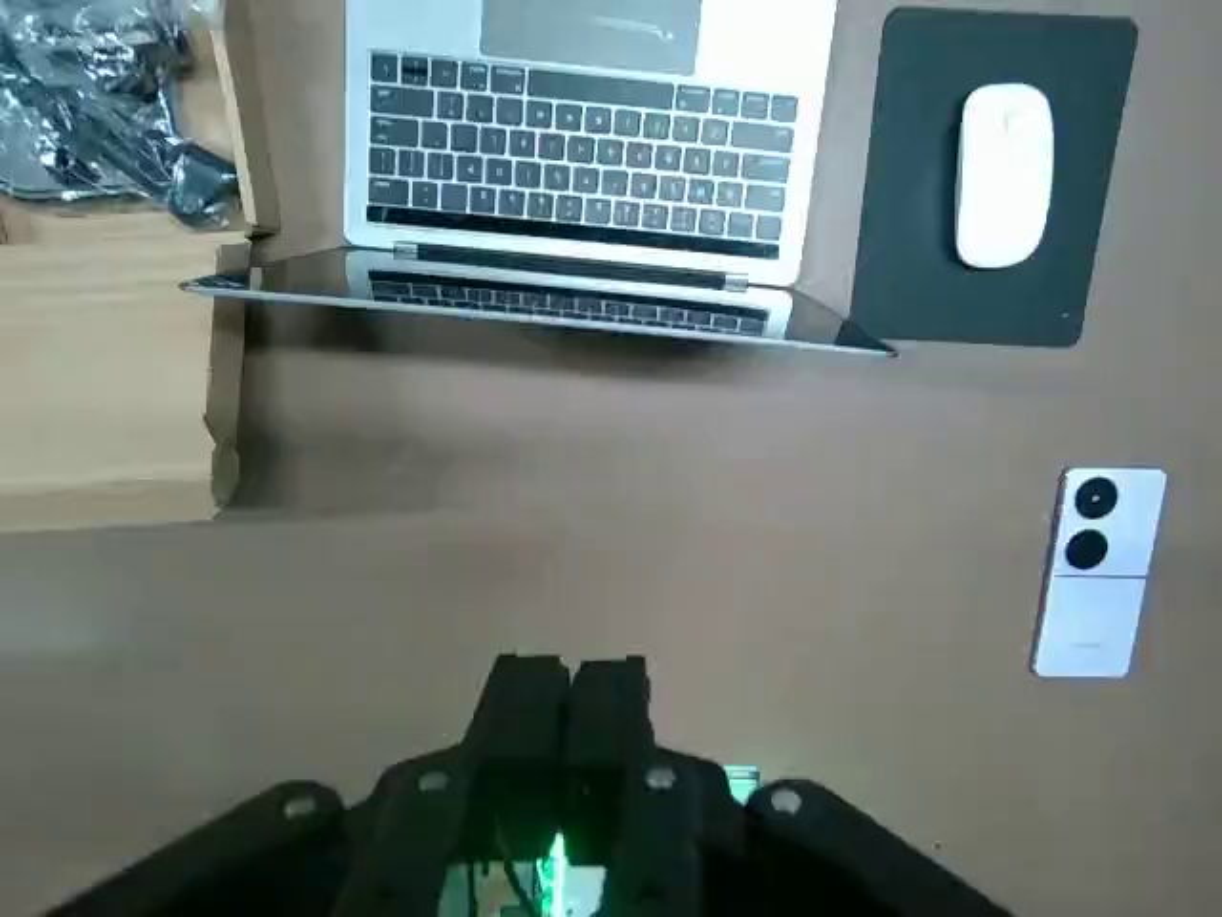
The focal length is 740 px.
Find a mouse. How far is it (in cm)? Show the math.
Location: (1003, 195)
Edge pixels: (1001, 267), (1010, 82)
Apparent size = sqrt((1010 - 1001)^2 + (267 - 82)^2) = 185 px
Real size: about 11.4 cm
Distance = focal length * real size / apparent size = 740 * 11.4 / 185 = 45.6 cm
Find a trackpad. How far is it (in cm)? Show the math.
Location: (652, 37)
Edge pixels: (482, 37), (697, 37)
Apparent size = 697 - 482 = 215 px
Real size: about 13.6 cm
Distance = focal length * real size / apparent size = 740 * 13.6 / 215 = 46.8 cm
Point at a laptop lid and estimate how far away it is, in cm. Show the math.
Location: (596, 304)
Edge pixels: (246, 269), (857, 324)
Apparent size = sqrt((857 - 246)^2 + (324 - 269)^2) = 613 px
Real size: about 30.1 cm
Distance = focal length * real size / apparent size = 740 * 30.1 / 613 = 36.3 cm
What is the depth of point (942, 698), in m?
0.577
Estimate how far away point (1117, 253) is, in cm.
50.1
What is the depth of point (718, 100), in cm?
47.1
